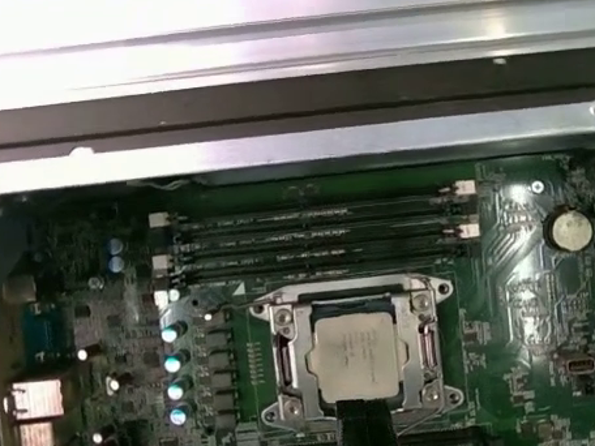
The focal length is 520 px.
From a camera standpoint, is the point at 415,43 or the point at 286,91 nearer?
the point at 286,91

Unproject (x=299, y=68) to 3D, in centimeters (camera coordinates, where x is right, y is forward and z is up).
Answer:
(0.1, 29.1, 8.7)

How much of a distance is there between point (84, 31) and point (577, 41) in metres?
0.277

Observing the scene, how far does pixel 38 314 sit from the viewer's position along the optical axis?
0.879 ft

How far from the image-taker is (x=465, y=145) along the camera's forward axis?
112 mm

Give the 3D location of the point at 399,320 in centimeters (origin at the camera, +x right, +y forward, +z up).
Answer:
(5.1, 25.2, -4.8)

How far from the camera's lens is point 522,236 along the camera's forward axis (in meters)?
0.255

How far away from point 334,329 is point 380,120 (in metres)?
0.161

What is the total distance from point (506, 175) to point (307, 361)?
13.7 centimetres

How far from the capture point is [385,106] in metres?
0.111

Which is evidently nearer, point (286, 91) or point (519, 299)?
point (286, 91)

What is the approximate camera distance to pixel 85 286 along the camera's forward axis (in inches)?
10.70

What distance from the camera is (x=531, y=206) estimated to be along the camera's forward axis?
0.255 meters

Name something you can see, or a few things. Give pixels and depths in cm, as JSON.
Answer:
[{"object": "cpu", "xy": [356, 356], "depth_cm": 25.3}]

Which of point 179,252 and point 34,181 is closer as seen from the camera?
point 34,181

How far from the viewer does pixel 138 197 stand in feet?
0.882

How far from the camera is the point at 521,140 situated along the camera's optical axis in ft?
0.364

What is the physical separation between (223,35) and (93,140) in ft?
0.635
